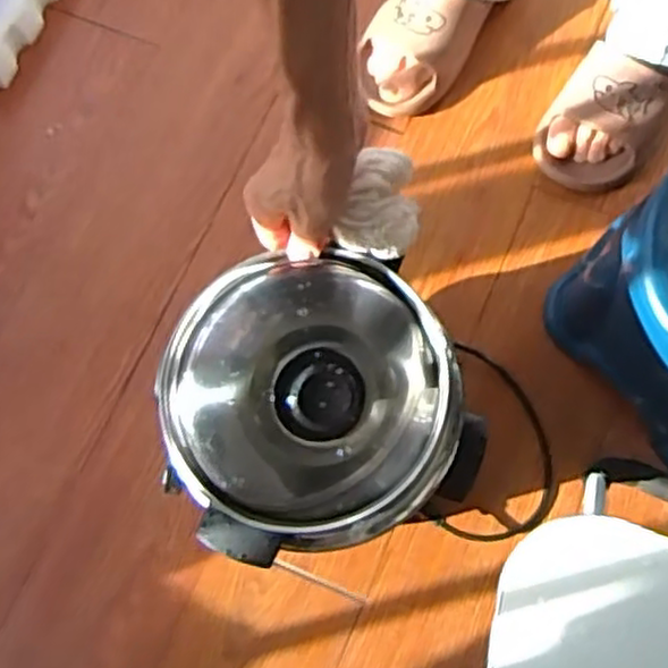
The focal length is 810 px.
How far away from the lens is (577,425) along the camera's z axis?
76.1cm

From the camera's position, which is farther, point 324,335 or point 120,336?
point 120,336

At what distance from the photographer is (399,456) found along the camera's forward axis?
1.922ft

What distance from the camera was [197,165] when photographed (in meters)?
0.883

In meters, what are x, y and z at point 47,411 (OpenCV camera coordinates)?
(-0.281, 0.075, 0.822)

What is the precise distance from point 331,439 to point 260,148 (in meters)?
0.424

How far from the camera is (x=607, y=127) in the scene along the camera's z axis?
79.5 centimetres

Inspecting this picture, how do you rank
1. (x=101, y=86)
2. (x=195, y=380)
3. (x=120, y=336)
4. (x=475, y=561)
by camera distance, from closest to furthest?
(x=195, y=380)
(x=475, y=561)
(x=120, y=336)
(x=101, y=86)

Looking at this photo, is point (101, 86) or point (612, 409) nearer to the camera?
point (612, 409)

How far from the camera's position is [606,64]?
2.635 ft

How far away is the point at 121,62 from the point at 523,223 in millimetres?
489

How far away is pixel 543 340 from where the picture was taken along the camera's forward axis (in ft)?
2.598

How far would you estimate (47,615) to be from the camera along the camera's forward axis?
30.16 inches

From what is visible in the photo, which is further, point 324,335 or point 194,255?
point 194,255

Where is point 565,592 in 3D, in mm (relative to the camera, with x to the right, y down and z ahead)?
(152, 169, 528)

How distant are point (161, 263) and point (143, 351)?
0.095m

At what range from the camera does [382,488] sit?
0.581 meters

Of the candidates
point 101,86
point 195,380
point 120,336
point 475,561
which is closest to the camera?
point 195,380

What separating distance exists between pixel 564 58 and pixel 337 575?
589mm

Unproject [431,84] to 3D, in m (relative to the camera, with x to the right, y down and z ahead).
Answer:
(0.105, -0.268, 0.854)

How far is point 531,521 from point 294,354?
319 mm

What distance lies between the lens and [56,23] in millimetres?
945

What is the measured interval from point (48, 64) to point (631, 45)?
25.25 inches
